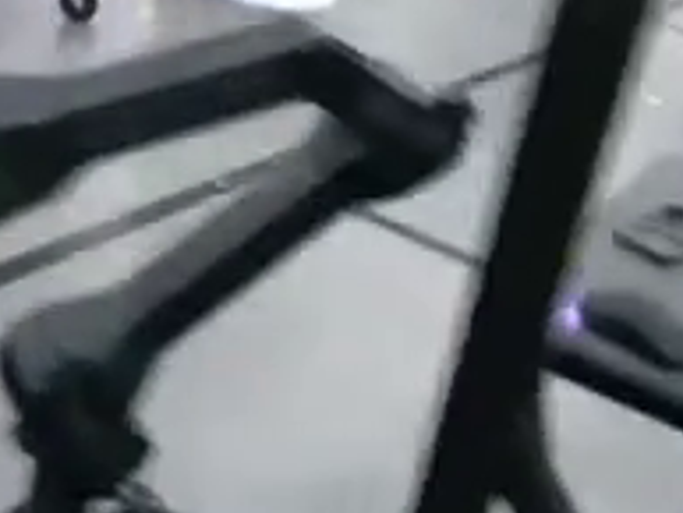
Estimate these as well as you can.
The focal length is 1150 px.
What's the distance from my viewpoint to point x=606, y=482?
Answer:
The distance from the camera to point x=606, y=482 is 238.9 cm.
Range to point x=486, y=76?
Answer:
Looking through the camera, point x=486, y=76 is about 446.3 cm away.
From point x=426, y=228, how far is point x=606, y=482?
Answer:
Going straight from point x=426, y=228 to point x=606, y=482 covers 127.9 cm.
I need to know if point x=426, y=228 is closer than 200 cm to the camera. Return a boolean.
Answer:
False
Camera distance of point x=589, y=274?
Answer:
Point x=589, y=274 sits 112.1 cm from the camera.
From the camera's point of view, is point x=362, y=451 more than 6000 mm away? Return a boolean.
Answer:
False
